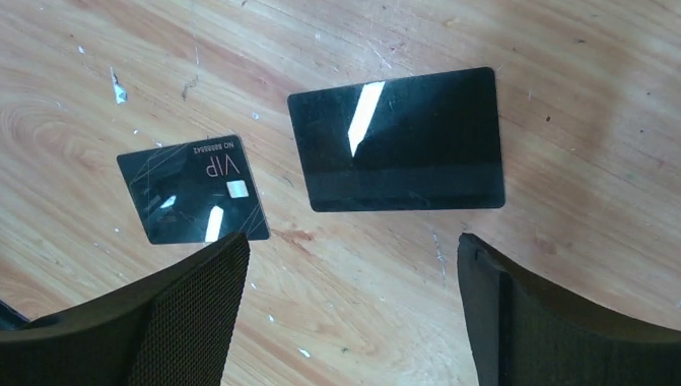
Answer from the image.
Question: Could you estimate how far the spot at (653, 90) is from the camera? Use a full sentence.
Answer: The estimated depth of the spot at (653, 90) from the camera is 13.1 centimetres.

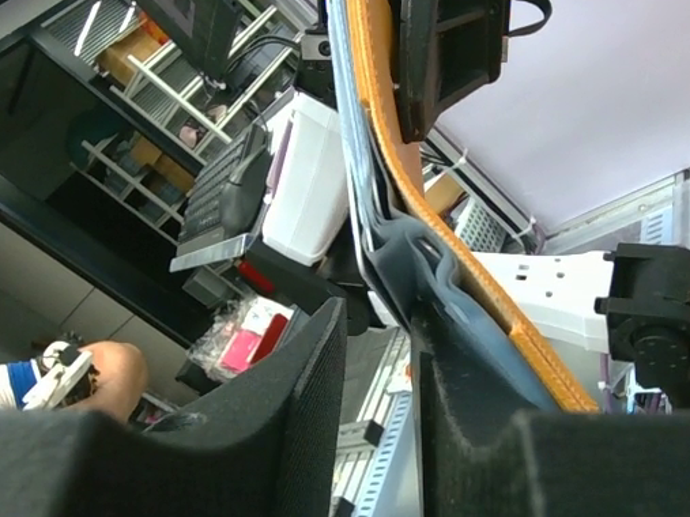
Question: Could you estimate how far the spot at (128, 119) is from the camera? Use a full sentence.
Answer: The estimated depth of the spot at (128, 119) from the camera is 427.5 centimetres.

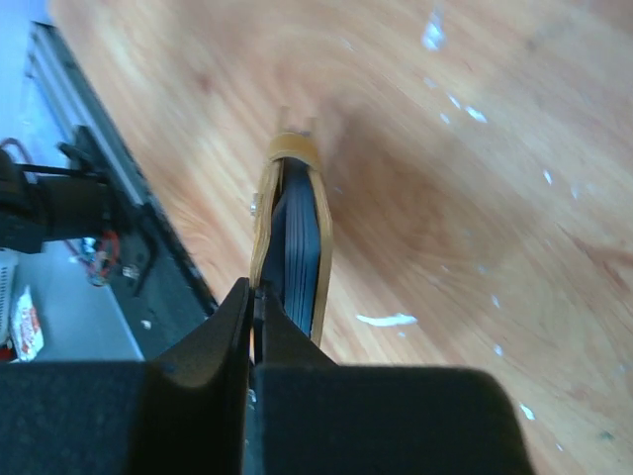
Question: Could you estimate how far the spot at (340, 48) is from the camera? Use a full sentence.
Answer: The estimated depth of the spot at (340, 48) from the camera is 22.4 centimetres.

